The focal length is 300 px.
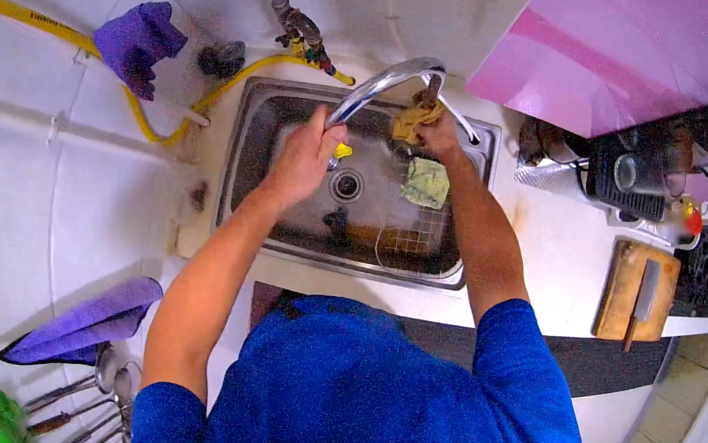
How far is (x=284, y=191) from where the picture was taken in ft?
1.207

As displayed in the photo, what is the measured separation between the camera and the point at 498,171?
694 millimetres

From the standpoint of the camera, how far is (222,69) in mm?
680

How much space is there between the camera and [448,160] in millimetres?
546

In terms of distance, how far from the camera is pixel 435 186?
788mm

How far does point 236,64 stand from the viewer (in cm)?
68.1

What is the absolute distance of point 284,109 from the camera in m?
0.770

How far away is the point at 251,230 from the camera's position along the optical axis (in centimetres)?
35.5

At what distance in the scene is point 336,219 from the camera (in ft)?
3.018
